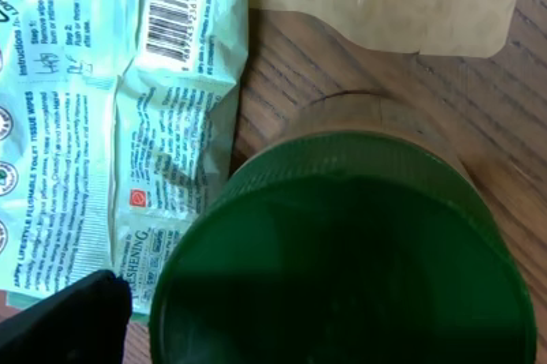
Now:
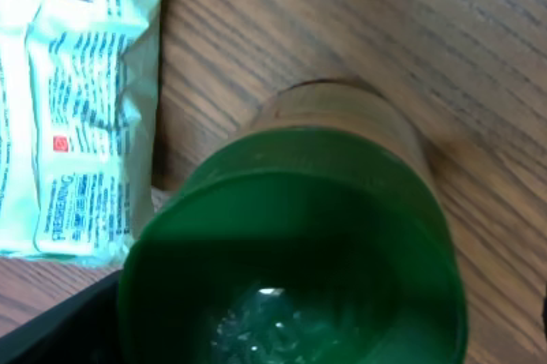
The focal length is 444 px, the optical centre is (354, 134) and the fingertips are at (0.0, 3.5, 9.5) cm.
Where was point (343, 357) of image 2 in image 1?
out of view
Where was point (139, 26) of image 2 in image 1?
[228, 84]
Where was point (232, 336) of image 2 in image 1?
out of view
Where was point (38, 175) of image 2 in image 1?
[113, 229]
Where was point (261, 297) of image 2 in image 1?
out of view
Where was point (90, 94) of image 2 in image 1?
[173, 150]
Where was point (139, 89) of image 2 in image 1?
[219, 145]
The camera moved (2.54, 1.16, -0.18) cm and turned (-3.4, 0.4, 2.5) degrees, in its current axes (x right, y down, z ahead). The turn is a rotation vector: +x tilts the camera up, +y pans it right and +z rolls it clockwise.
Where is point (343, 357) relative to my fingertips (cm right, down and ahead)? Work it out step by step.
In image 1: out of view, so can't triangulate
Depth ≈ 8.0 cm
Right of the camera = (x - centre x) × depth / focal length = (343 - 354) × 8.0 / 444 = -0.2 cm
Down from the camera = (y - centre y) × depth / focal length = (357 - 134) × 8.0 / 444 = 4.0 cm
Offset = (right, down, depth) - fingertips = (-0.2, 4.0, 8.0) - (0.0, 3.5, 9.5) = (-0.2, 0.5, -1.5) cm
Between the fingers? yes
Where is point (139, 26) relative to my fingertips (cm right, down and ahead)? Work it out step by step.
In image 1: (228, 84)
Lens distortion: small
Without the rotation = (228, 84) rotated by (3.4, -0.4, -2.5) degrees = (221, 63)
Disparity in x = 221 - 139 = 82 px
Pixels from centre = 221 - 354 = -133 px
Depth = (focal length × move right - pixels from centre × move ahead) / disparity = (444 × 2.54 - (-133) × (-0.18)) / 82 = (1127.76 - 23.94) / 82 = 1103.82 / 82 = 13.5 cm
Right of the camera = (x - centre x) × depth / focal length = (139 - 354) × 13.5 / 444 = -6.5 cm
Down from the camera = (y - centre y) × depth / focal length = (26 - 134) × 13.5 / 444 = -3.3 cm
Offset = (right, down, depth) - fingertips = (-6.5, -3.3, 13.5) - (0.0, 3.5, 9.5) = (-6.5, -6.8, 4.0) cm
Between the fingers? no
